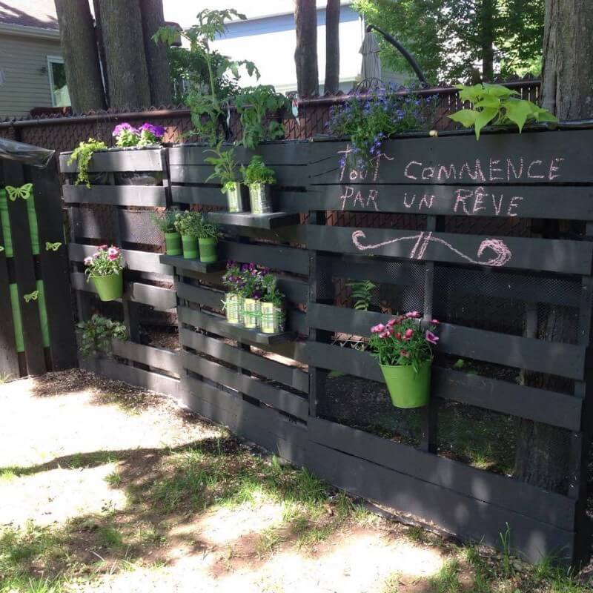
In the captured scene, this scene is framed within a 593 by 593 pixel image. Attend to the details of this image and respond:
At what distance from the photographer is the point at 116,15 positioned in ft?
25.3

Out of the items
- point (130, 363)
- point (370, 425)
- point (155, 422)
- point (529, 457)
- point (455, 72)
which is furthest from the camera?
point (455, 72)

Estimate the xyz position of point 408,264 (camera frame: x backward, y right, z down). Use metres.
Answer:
(-3.21, 0.56, -0.16)

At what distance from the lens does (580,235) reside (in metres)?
2.79

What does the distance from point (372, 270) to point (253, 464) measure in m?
1.52

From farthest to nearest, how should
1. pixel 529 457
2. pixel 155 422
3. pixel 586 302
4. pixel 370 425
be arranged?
pixel 155 422 > pixel 370 425 > pixel 529 457 > pixel 586 302

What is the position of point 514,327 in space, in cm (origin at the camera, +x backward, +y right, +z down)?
(-325, 111, 16)

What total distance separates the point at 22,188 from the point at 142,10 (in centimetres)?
373

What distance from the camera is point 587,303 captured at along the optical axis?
2559 mm

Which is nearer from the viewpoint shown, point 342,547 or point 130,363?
point 342,547

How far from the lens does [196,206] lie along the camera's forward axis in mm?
5703

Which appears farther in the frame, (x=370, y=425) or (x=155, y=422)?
(x=155, y=422)

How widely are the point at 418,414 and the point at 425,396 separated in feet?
2.36

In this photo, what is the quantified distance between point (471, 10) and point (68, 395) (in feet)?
32.2

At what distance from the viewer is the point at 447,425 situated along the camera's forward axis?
13.6 ft

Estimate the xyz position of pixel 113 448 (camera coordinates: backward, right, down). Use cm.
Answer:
(-432, -124, 103)

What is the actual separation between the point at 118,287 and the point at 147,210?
2.33ft

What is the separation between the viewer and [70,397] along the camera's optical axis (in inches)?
210

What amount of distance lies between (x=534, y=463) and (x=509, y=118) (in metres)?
1.61

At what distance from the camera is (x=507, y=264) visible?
2744 millimetres

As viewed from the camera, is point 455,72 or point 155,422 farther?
point 455,72

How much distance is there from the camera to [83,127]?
23.6 feet

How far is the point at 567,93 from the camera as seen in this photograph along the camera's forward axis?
9.39 feet
